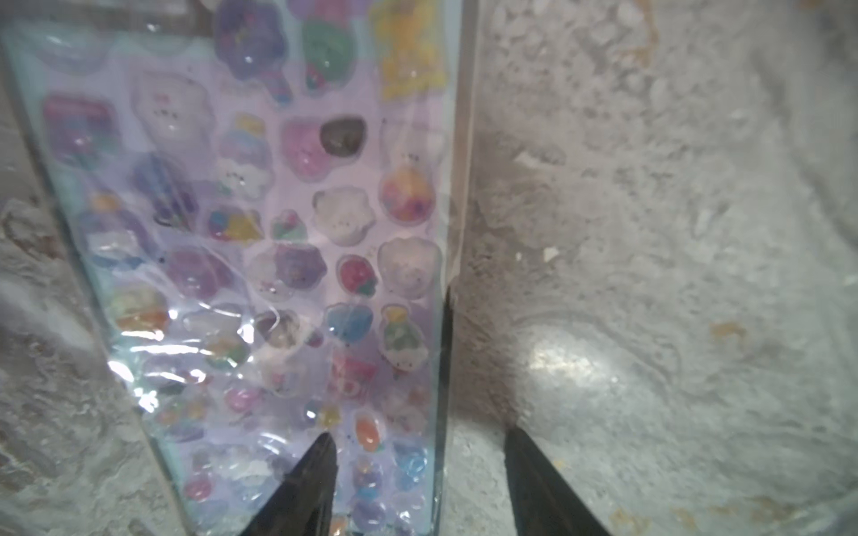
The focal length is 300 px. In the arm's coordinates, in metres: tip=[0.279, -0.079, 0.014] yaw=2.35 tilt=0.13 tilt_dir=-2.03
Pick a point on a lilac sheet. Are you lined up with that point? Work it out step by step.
Lilac sheet: at (278, 232)
Going straight down, the gripper lands at: (422, 438)
Error right in the picture ≈ -0.036 m
Error up in the picture ≈ 0.063 m
Picture right, in the arm's axes = (cos(yaw), sin(yaw)) = (cos(2.35), sin(2.35)) = (-0.703, 0.711)
Picture up, in the arm's axes = (-sin(yaw), cos(yaw)) = (-0.711, -0.703)
Move = error right · picture right + error up · picture up = -0.036 · (-0.703, 0.711) + 0.063 · (-0.711, -0.703) = (-0.019, -0.070) m
New position = tip + move = (0.279, -0.079) + (-0.019, -0.070) = (0.260, -0.149) m
Distance to move = √((-0.019)² + (-0.070)²) = 0.073 m
Lined up (within 0.02 m)? 0.073 ≥ 0.02, so no
